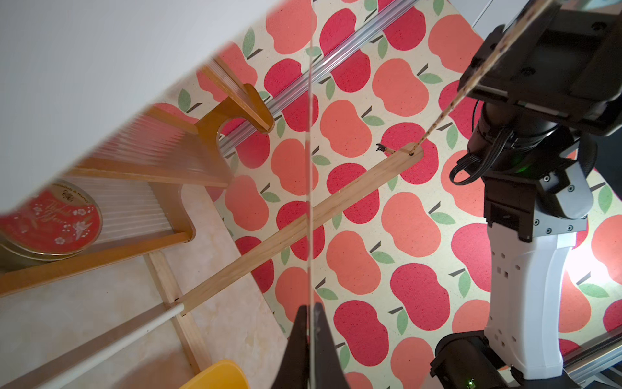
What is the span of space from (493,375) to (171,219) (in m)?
0.595

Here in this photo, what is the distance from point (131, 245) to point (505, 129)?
0.504 meters

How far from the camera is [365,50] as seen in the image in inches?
27.96

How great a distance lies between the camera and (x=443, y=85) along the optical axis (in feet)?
2.159

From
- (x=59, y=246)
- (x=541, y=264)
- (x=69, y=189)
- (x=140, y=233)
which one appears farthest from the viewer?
(x=140, y=233)

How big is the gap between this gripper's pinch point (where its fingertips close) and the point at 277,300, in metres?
0.684

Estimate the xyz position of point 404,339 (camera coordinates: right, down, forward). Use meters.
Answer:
(0.285, 0.407, 0.637)

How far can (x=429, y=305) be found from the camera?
2.068 ft

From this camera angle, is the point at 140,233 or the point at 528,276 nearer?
the point at 528,276

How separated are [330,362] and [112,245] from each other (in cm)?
42.4

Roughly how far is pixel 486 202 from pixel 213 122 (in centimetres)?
49.4

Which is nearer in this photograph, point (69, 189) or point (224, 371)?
point (69, 189)

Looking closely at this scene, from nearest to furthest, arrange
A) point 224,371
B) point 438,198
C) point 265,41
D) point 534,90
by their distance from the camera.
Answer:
1. point 534,90
2. point 224,371
3. point 265,41
4. point 438,198

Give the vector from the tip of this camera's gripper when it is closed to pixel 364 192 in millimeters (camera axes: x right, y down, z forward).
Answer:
(82, -49, 217)

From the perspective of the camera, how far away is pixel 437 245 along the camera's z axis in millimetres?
634

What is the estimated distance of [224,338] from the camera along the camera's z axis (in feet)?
1.434

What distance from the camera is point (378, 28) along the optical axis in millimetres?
689

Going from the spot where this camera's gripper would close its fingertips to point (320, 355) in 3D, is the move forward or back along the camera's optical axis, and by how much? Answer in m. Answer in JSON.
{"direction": "back", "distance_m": 0.029}

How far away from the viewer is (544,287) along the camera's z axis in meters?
0.232

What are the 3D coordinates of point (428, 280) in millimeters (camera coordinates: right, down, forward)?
(354, 244, 634)

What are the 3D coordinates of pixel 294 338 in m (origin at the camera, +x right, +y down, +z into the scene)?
(-0.004, 0.047, 0.074)

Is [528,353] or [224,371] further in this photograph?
[224,371]

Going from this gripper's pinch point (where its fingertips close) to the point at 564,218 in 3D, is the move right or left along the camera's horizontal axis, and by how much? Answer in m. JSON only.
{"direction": "right", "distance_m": 0.250}

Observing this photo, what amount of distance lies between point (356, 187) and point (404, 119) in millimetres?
475

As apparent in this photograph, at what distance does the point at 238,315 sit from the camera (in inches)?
20.04

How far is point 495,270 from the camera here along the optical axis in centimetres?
28.1

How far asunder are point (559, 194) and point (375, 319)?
0.578 metres
